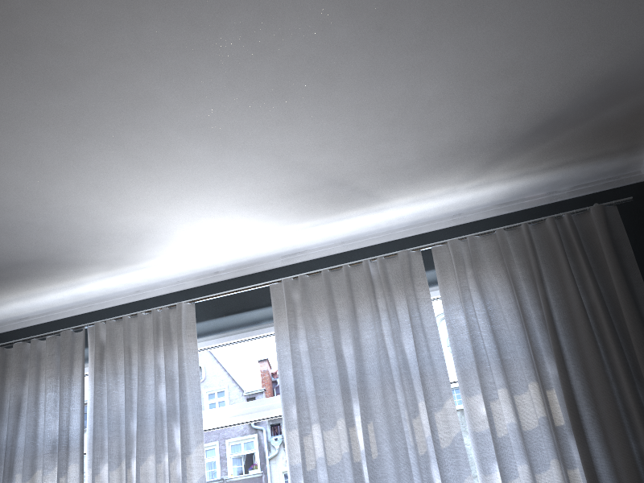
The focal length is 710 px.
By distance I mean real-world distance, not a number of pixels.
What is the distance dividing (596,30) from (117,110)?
1856mm

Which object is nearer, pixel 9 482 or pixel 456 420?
pixel 456 420

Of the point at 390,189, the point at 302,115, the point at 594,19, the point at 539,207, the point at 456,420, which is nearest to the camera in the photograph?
the point at 594,19

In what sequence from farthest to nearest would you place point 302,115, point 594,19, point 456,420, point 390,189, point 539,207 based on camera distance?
point 539,207, point 390,189, point 456,420, point 302,115, point 594,19

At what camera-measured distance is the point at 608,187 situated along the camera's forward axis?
3.78 m

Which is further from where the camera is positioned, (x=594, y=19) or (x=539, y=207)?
(x=539, y=207)

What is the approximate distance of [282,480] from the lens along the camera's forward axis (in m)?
3.84

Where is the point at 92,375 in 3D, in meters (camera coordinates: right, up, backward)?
(-1.28, -0.75, -3.96)

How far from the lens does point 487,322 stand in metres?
3.50

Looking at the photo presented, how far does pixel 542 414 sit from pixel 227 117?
1.93m

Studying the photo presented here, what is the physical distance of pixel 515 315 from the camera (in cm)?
348

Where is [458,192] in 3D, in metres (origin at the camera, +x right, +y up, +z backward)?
(0.71, 0.25, -3.72)

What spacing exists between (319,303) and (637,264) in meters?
1.57

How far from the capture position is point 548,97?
307 centimetres

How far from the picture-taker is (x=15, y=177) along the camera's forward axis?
3.07 m

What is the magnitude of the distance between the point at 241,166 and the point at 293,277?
852 millimetres

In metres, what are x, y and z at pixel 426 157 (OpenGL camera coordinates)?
(0.49, 0.40, -3.37)

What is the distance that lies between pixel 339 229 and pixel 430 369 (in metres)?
0.93

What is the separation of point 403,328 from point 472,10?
1.66 meters

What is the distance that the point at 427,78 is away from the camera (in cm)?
284

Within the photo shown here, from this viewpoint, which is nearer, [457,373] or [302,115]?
[302,115]

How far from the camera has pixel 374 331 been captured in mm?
3614

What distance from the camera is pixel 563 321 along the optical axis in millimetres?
3409
